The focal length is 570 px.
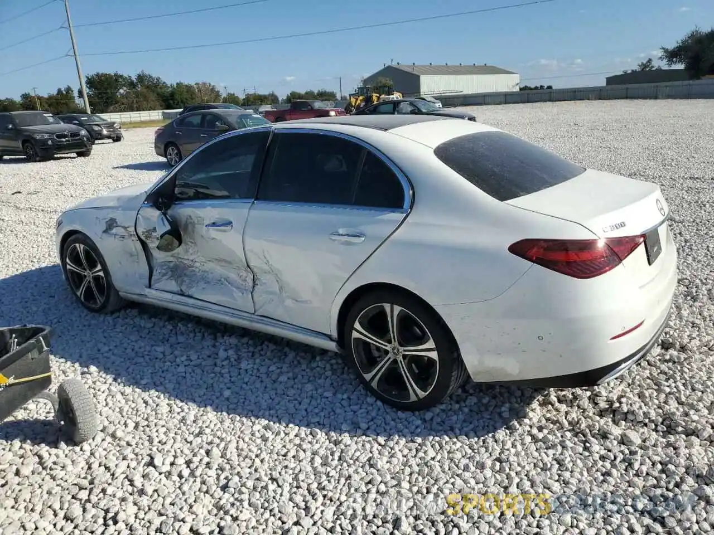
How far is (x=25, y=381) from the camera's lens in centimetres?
296

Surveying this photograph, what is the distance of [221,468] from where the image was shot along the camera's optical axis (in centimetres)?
301

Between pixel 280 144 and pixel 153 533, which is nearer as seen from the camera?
pixel 153 533

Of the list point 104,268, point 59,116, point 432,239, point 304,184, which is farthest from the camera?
point 59,116

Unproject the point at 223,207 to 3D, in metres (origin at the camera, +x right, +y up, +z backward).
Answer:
(-0.94, 0.42, -3.99)

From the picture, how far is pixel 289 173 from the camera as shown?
380 cm

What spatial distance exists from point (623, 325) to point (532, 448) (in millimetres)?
814

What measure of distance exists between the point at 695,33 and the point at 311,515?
73850mm

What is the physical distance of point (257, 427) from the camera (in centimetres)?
335

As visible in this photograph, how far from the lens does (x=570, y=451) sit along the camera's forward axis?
2.96 m

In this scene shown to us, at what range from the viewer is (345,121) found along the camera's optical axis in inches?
154

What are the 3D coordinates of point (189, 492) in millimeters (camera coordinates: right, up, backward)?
(-837, -1126, -2832)

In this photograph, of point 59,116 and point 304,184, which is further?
point 59,116

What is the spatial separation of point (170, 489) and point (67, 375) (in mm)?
1689

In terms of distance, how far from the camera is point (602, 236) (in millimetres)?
2719

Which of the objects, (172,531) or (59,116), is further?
(59,116)

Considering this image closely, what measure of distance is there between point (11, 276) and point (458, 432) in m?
5.52

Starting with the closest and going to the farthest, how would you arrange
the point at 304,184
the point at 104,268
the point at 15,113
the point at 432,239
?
the point at 432,239, the point at 304,184, the point at 104,268, the point at 15,113

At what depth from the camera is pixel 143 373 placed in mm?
4039

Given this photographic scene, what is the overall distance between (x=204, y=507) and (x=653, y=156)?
41.7ft

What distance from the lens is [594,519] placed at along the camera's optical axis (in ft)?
8.25

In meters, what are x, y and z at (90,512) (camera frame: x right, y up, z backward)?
(-1.28, -1.18, -2.73)

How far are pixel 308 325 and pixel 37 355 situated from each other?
153 centimetres
